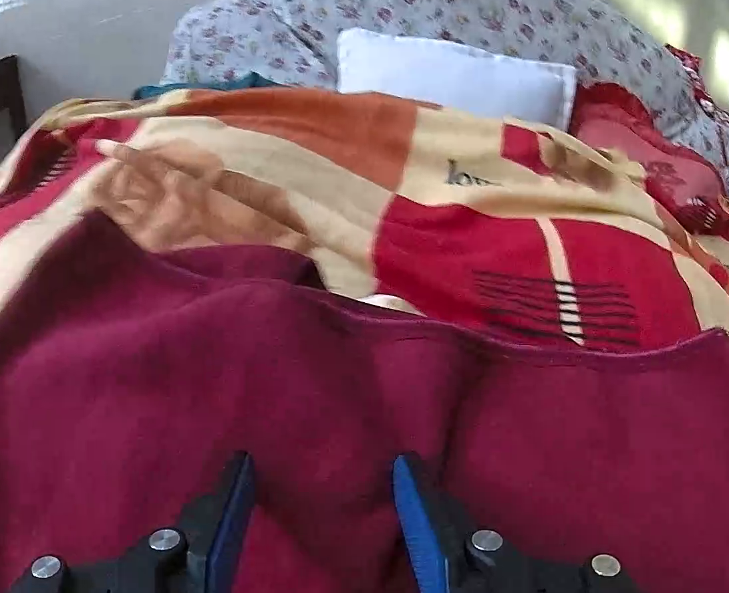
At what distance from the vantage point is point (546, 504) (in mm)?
109

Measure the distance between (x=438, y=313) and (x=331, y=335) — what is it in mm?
93

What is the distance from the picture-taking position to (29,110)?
110.7 cm

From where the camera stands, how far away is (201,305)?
0.140m

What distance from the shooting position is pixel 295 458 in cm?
11.2

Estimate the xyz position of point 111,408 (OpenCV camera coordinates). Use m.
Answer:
(-0.089, 0.038, 0.121)

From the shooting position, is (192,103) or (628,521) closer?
(628,521)

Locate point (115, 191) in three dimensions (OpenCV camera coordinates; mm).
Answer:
(-178, -83, 254)

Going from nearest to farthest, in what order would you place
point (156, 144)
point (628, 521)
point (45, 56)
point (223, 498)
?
point (223, 498) < point (628, 521) < point (156, 144) < point (45, 56)

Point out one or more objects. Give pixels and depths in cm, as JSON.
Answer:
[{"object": "blanket", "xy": [464, 174], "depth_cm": 34.9}, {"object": "white pillow", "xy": [454, 74], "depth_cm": 57.9}]

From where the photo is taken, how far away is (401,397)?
0.129 m

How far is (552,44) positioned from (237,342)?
0.787 meters

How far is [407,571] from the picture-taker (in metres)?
0.095

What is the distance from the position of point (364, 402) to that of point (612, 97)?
0.795m

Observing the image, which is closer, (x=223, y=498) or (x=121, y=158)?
(x=223, y=498)

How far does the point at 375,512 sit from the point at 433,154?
12.79 inches

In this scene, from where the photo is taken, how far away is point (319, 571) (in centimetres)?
9.3

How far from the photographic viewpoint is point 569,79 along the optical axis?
0.581 metres
